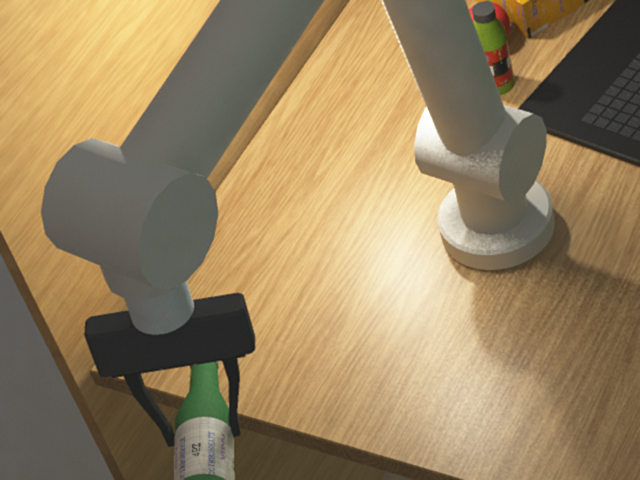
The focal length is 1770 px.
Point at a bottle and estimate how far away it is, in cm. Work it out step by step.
Location: (203, 430)
Opposite edges: (175, 420), (227, 420)
Span in pixels = 227 - 175 = 52 px
Real span: about 5.4 cm
Distance from the camera = focal length * real span / span in pixels = 1770 * 5.4 / 52 = 183.8 cm
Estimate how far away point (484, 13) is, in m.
2.29
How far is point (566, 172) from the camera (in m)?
2.25
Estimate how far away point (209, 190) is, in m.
1.59
